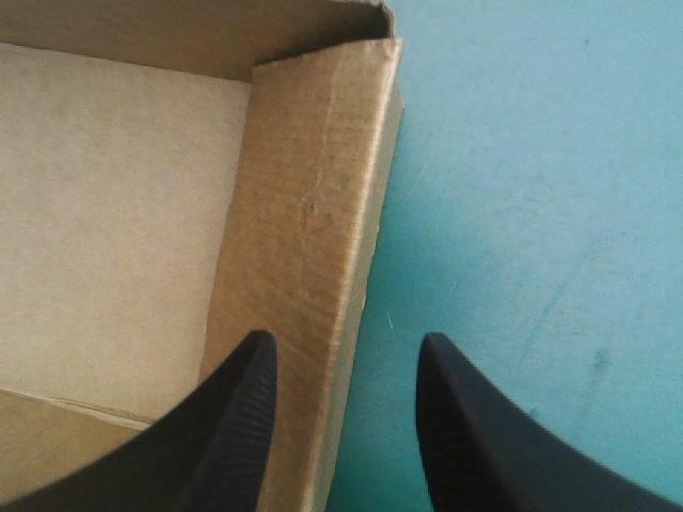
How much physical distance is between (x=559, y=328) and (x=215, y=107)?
19.4 cm

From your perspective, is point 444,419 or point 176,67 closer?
point 444,419

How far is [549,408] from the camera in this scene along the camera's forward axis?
9.73 inches

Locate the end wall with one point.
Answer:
[315, 212]

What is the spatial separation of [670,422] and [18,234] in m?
0.326

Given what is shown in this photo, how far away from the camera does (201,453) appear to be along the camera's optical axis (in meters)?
0.071

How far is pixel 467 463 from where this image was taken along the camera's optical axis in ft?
0.266

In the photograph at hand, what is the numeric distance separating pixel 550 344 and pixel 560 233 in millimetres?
52

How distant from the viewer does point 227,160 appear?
258 mm

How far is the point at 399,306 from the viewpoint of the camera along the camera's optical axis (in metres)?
0.255

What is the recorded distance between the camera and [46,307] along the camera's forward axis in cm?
27.2

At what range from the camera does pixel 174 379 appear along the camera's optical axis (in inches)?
10.47

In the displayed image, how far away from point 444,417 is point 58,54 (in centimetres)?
26.3

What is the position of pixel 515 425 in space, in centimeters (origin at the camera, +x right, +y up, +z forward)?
(2.7, -3.0, 8.2)

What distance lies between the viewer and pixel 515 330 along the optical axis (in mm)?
249

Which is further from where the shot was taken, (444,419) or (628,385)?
(628,385)

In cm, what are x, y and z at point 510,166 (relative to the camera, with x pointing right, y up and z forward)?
(8.0, 3.0, 24.9)
